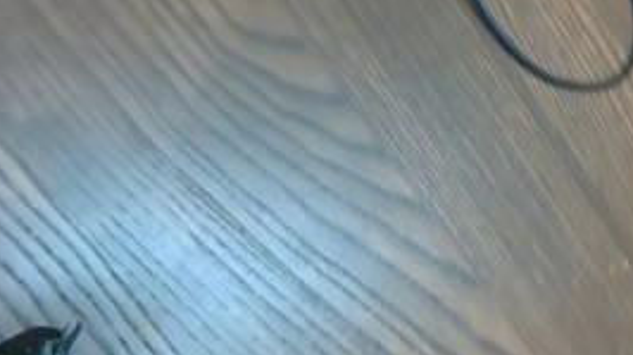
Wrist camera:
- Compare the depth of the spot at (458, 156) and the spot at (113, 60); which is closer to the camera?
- The spot at (113, 60)
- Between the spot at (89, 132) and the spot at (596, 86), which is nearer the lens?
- The spot at (89, 132)
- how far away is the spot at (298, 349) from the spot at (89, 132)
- 121mm
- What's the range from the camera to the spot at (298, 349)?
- 338mm
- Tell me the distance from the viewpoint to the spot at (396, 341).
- 356mm
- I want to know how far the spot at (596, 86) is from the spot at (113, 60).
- 254mm
